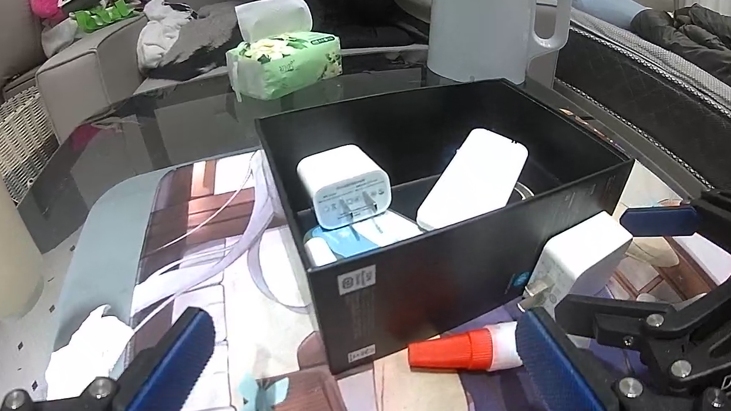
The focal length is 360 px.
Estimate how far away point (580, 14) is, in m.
0.902
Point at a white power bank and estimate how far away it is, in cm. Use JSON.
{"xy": [470, 178], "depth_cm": 19.5}
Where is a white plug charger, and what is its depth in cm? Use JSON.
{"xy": [342, 185], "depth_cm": 18.4}
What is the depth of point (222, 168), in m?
0.286
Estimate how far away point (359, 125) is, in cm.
21.5
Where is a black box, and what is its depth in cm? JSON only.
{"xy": [427, 284], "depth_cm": 13.2}
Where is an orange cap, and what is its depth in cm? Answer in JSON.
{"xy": [461, 346], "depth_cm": 14.3}
